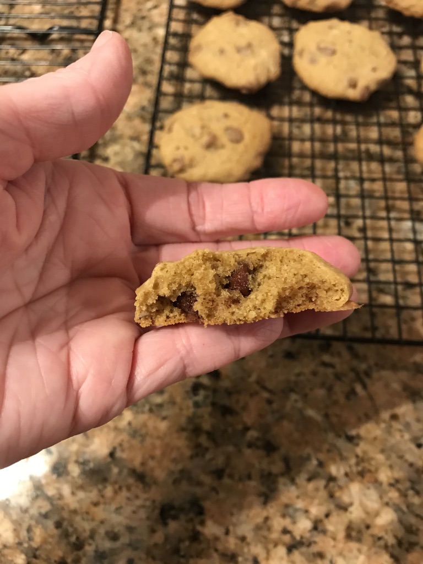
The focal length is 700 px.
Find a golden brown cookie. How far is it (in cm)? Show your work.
Pixel: (239, 287)
Edges: (136, 294), (348, 279)
Size in the image = √((348 - 136)² + (294 - 279)²) = 213 px
Real size ≈ 7.7 cm
Distance from the camera = focal length × real size / size in the image = 700 × 7.7 / 213 = 25.3 cm
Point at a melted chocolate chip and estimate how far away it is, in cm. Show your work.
Pixel: (240, 280)
Edges: (239, 264), (244, 297)
Size in the image = √((244 - 239)² + (297 - 264)²) = 33 px
Real size ≈ 1.2 cm
Distance from the camera = focal length × real size / size in the image = 700 × 1.2 / 33 = 25.5 cm
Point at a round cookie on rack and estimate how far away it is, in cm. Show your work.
Pixel: (214, 141)
Edges: (159, 148), (271, 135)
Size in the image = √((271 - 159)² + (148 - 135)²) = 113 px
Real size ≈ 5.7 cm
Distance from the camera = focal length × real size / size in the image = 700 × 5.7 / 113 = 35.3 cm
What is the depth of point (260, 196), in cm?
30.6
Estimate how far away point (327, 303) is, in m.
0.248
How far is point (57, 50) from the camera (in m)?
0.398
